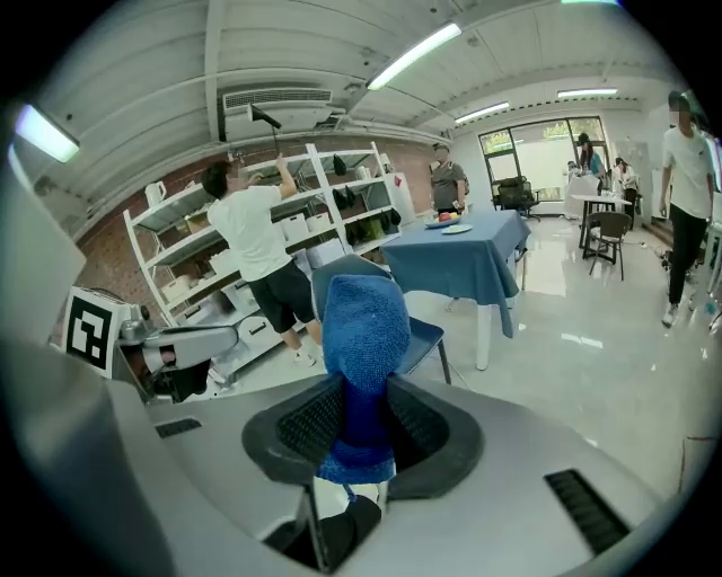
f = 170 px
* **extra camera distance point <485, 206> compared to the folded hump at pixel <363, 339>:** 4.16 metres
* **range the folded hump at pixel <363, 339> to point <241, 298>:** 1.75 metres
* **depth reading for point <375, 334>:** 0.11 metres
* **relative depth point <464, 147> wrt point <241, 298>:** 2.34 metres
